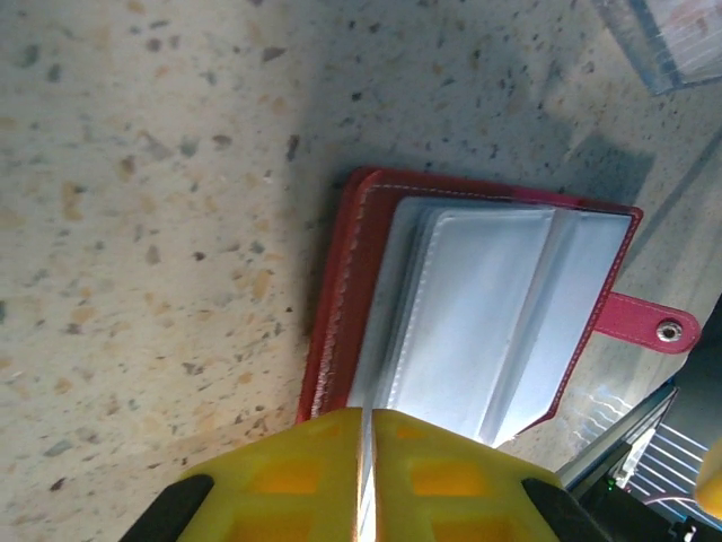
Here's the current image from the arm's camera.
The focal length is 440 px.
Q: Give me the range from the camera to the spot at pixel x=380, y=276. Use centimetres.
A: around 8.8 cm
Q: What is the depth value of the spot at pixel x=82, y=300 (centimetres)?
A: around 6.0 cm
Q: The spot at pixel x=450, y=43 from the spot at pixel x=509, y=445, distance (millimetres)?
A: around 190 mm
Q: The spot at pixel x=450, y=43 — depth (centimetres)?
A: around 8.6 cm
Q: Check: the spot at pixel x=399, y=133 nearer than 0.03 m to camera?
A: no
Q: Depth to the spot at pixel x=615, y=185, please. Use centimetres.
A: around 17.2 cm
